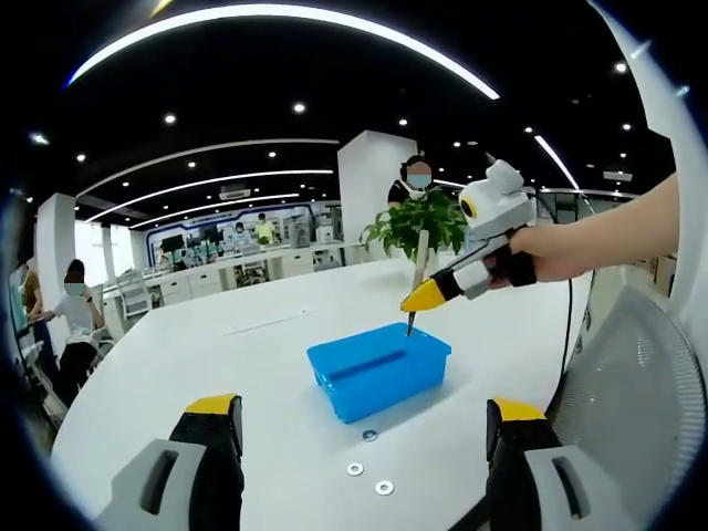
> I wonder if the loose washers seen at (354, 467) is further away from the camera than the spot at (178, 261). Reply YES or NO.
NO
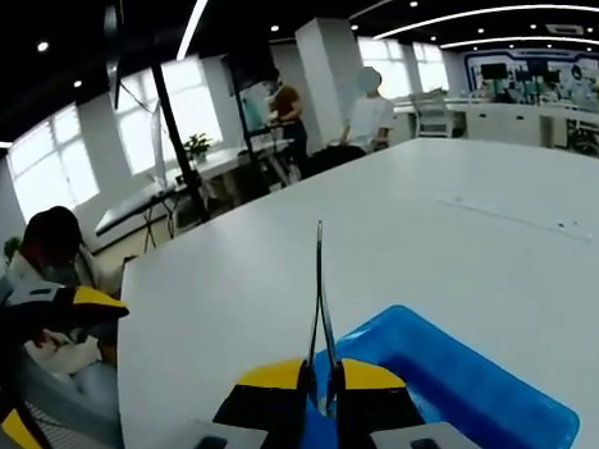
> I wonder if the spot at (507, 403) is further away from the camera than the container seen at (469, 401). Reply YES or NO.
NO
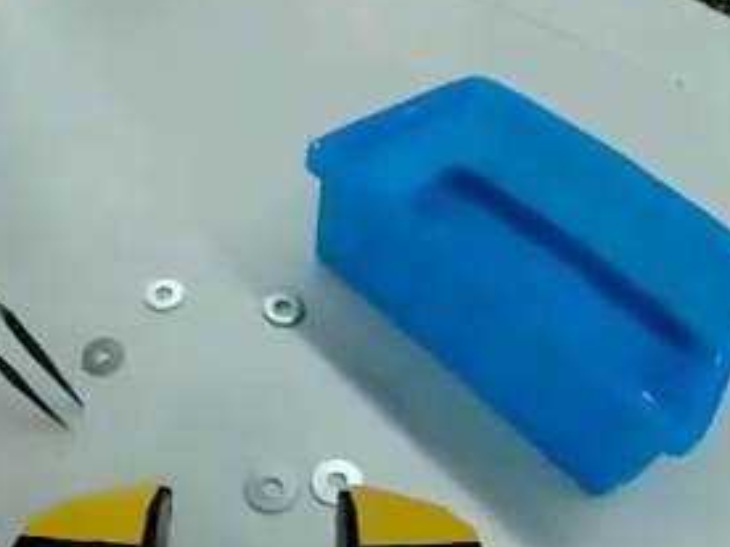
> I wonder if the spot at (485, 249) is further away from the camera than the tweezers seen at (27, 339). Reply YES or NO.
YES
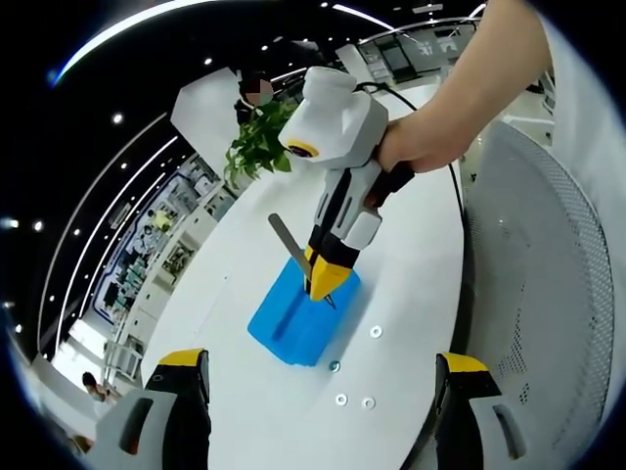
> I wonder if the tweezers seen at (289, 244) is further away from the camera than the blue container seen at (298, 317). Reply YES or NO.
NO
